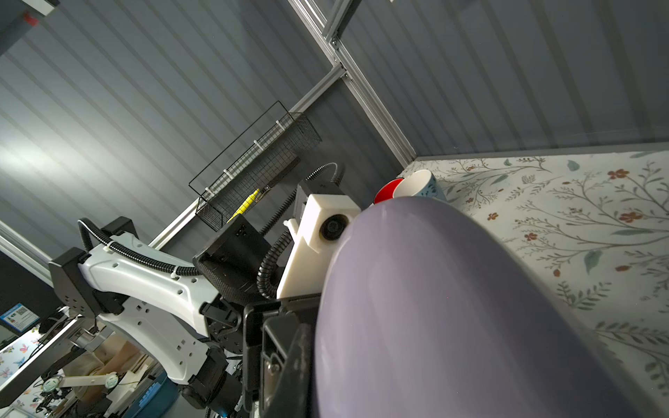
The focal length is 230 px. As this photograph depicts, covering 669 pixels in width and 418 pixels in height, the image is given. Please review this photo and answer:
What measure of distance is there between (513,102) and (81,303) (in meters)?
0.77

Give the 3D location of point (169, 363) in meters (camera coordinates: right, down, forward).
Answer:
(-0.272, 0.267, 0.417)

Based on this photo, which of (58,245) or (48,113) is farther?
(58,245)

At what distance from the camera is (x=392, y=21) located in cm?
52.8

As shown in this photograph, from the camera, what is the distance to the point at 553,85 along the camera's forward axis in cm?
37.2

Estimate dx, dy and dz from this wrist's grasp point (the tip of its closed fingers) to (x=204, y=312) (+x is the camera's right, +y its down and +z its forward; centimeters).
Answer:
(-13.0, 6.3, 16.6)

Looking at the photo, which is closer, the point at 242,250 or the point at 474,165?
the point at 242,250

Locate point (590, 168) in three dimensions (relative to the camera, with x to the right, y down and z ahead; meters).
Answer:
(0.388, -0.049, 0.339)

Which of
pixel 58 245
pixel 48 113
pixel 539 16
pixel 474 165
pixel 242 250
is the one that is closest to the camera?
pixel 242 250

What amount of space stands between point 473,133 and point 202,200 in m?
0.76

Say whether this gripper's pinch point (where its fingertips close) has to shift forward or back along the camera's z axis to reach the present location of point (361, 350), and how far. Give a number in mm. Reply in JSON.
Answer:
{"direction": "back", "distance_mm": 38}

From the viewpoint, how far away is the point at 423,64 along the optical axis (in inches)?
21.37

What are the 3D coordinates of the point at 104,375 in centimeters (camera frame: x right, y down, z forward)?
(-100.1, 74.0, 107.4)

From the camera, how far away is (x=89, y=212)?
667mm

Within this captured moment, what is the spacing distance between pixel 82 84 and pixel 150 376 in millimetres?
1121

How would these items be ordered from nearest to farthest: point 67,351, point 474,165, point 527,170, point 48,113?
point 527,170, point 474,165, point 48,113, point 67,351

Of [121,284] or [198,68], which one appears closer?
[121,284]

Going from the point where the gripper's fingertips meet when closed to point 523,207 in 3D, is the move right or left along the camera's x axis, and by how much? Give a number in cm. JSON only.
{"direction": "right", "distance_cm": 31.9}

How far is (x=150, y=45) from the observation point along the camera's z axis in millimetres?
645

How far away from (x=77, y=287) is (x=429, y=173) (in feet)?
1.83

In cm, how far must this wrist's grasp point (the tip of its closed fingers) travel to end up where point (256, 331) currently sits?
8.4

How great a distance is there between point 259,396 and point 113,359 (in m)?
1.51

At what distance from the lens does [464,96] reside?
0.51m

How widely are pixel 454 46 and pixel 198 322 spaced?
1.989 feet

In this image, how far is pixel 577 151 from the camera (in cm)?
37.6

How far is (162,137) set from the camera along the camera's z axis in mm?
682

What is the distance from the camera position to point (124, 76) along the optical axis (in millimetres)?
641
